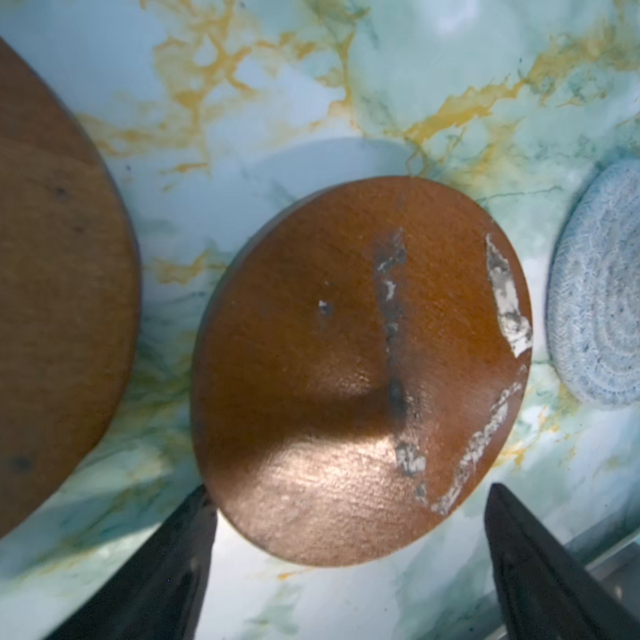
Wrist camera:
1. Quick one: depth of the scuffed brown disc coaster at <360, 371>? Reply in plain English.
From the look of it, the scuffed brown disc coaster at <360, 371> is 96 mm from the camera.
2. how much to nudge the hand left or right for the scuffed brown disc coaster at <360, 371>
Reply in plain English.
The left/right gap between the gripper fingers and the scuffed brown disc coaster at <360, 371> measures 4 mm right.
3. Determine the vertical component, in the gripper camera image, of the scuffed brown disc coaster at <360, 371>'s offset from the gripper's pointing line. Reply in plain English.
In the wrist view, the vertical jog that puts the tool tip in line with the scuffed brown disc coaster at <360, 371> is 28 mm up.
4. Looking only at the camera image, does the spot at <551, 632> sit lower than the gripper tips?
Yes.
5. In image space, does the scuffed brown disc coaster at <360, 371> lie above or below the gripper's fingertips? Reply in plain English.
In the image, the scuffed brown disc coaster at <360, 371> is above the gripper's fingertips.
